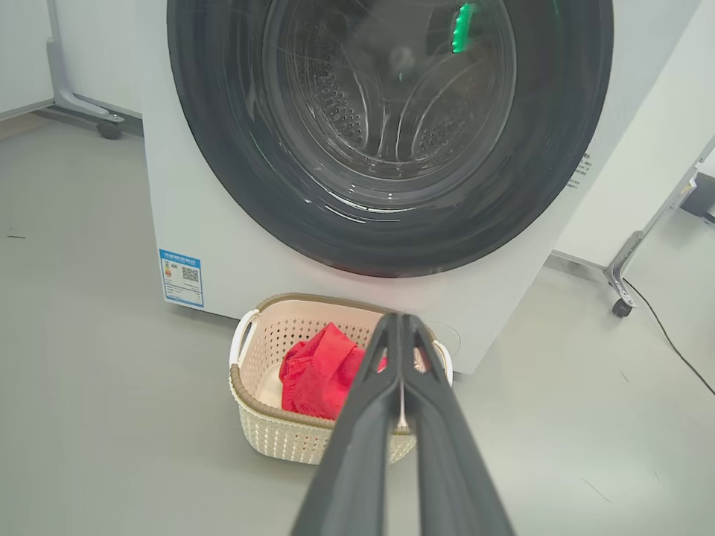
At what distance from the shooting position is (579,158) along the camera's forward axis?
401 mm

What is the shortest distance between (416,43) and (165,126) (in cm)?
33.3

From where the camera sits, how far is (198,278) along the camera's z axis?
2.077 feet

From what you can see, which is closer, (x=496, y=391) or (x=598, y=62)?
(x=598, y=62)

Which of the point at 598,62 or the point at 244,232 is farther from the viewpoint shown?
the point at 244,232

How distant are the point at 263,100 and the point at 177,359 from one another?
1.291 ft

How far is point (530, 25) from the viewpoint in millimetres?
373

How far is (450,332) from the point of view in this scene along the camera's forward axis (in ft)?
2.073

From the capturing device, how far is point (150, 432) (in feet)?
1.589

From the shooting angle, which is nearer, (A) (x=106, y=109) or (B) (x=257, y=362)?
(B) (x=257, y=362)

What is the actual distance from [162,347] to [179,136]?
1.023ft

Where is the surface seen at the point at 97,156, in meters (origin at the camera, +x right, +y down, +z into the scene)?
(-0.607, -0.261, 0.919)

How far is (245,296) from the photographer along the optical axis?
64.1cm

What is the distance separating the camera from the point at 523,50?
0.388 m

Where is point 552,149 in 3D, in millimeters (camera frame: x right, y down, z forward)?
(228, -139, 411)

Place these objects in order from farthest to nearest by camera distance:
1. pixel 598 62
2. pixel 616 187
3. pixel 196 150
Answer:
pixel 616 187 > pixel 196 150 > pixel 598 62

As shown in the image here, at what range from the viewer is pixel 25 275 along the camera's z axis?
598 millimetres

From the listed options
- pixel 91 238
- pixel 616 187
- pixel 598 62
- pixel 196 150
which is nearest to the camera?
pixel 598 62

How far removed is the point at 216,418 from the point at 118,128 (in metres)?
0.895

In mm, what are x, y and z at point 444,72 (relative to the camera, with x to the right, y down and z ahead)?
(106, -238, 445)

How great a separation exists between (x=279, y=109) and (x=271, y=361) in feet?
1.188

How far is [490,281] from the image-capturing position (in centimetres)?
56.0

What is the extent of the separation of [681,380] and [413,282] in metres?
0.991
